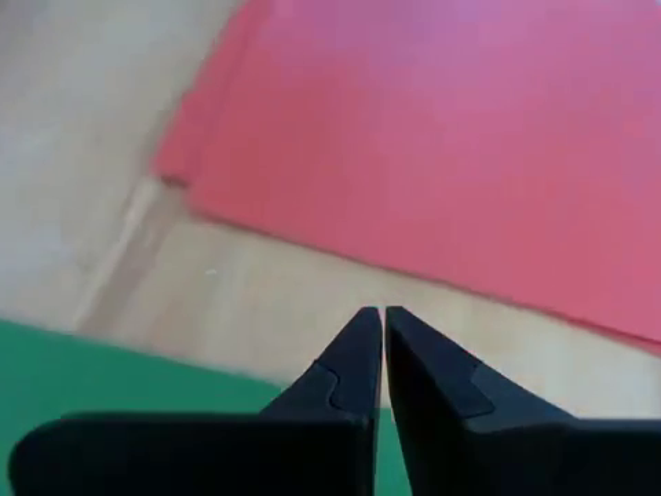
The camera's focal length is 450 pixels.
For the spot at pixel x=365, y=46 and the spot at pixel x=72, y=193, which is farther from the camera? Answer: the spot at pixel x=365, y=46
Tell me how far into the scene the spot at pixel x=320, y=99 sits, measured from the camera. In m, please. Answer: 0.196 m
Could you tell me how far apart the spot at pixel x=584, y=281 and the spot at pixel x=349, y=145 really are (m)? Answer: 0.118 m
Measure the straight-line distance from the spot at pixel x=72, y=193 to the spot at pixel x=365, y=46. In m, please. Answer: 0.144 m
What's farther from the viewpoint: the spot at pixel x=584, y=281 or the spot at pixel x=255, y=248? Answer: the spot at pixel x=584, y=281
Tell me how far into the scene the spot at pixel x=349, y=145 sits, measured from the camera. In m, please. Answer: 0.191 m
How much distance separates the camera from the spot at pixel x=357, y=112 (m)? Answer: 0.198 m
